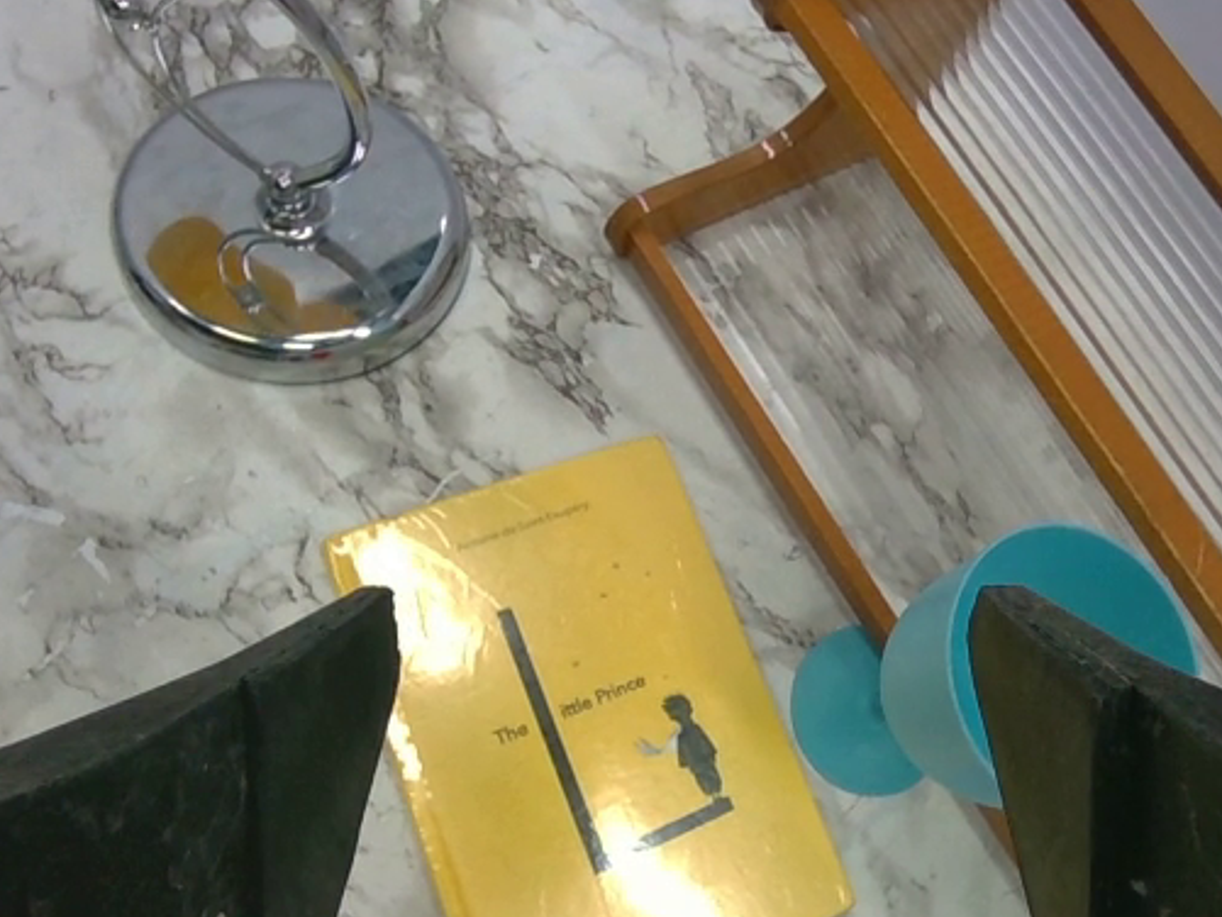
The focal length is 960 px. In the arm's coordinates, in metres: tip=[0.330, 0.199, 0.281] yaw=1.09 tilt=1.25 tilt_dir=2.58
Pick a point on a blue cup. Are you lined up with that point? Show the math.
Blue cup: at (915, 693)
Where the gripper would land if lowered straight down: (543, 750)
Offset right in the image ≈ 0.101 m
Offset up in the image ≈ 0.008 m
Image right, in the arm's axes = (cos(yaw), sin(yaw)) = (cos(1.09), sin(1.09)) = (0.462, 0.887)
Image up, in the arm's axes = (-sin(yaw), cos(yaw)) = (-0.887, 0.462)
Move = offset right × image right + offset up × image up = 0.101 × (0.462, 0.887) + 0.008 × (-0.887, 0.462) = (0.040, 0.093) m
New position = tip + move = (0.330, 0.199) + (0.040, 0.093) = (0.370, 0.292) m
Distance to move = √(0.040² + 0.093²) = 0.101 m
Lined up (within 0.02 m)? 0.101 ≥ 0.02, so no
